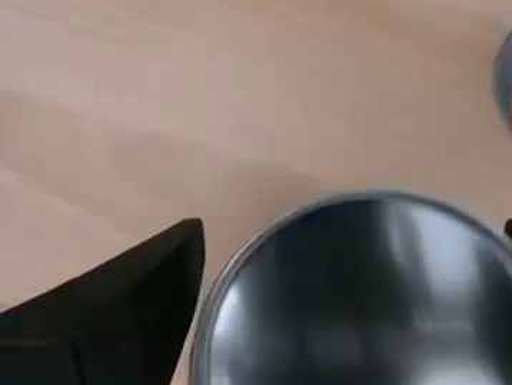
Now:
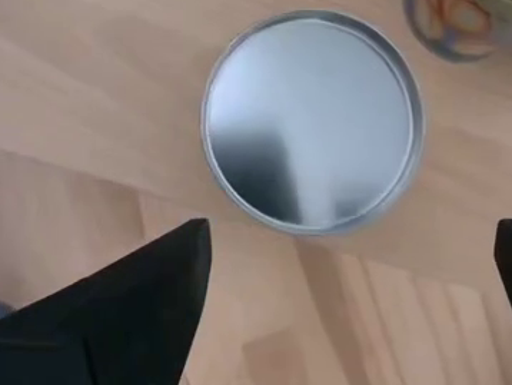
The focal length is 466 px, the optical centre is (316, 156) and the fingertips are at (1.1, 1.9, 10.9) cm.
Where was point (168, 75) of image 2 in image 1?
[191, 201]
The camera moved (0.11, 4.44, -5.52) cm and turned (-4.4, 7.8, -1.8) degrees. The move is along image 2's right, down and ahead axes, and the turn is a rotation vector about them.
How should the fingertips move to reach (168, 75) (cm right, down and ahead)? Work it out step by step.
Same point in image 1: (191, 201)
Lens distortion: small
Corrected for the turn = (191, 201) rotated by (4.4, -7.8, 1.8) degrees = (120, 161)
Disparity in y = 161 - 75 = 86 px
Pixels from centre = 161 - 156 = 5 px
Depth = (focal length · move down - pixels from centre · move ahead) / disparity = (466 · 4.44 - 5 · (-5.52)) / 86 = (2069.04 - (-27.6)) / 86 = 2096.64 / 86 = 24.4 cm
Right of the camera = (x - centre x) · depth / focal length = (168 - 316) · 24.4 / 466 = -7.7 cm
Down from the camera = (y - centre y) · depth / focal length = (75 - 156) · 24.4 / 466 = -4.2 cm
Offset = (right, down, depth) - fingertips = (-7.7, -4.2, 24.4) - (1.1, 1.9, 10.9) = (-8.8, -6.1, 13.5) cm
Between the fingers? no
